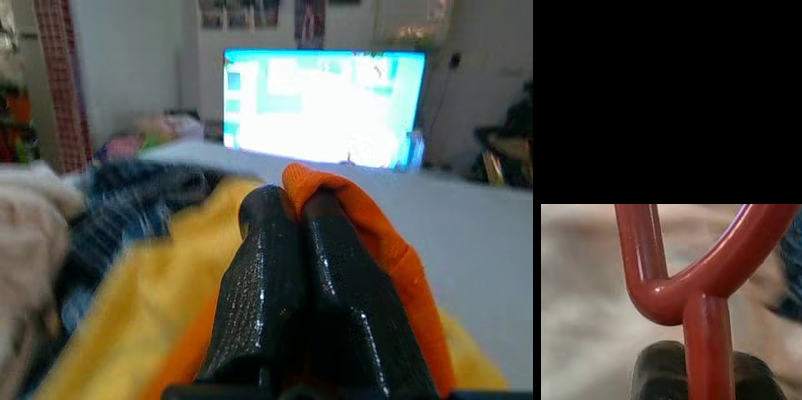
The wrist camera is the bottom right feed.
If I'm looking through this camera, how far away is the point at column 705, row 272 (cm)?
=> 6.4
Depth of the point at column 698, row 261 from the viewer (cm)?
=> 6.7
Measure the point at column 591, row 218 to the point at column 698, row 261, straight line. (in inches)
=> 4.8
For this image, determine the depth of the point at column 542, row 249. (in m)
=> 0.169
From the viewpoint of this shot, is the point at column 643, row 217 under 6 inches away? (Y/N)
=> Y
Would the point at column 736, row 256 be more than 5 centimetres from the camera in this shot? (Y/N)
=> Y
